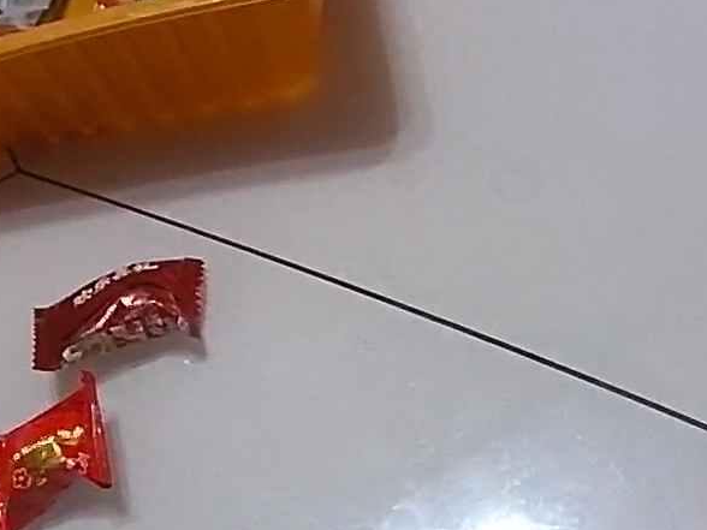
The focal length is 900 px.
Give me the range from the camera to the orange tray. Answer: 28.6 cm or so.
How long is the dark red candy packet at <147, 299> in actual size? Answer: I'd put the dark red candy packet at <147, 299> at 5.5 cm.
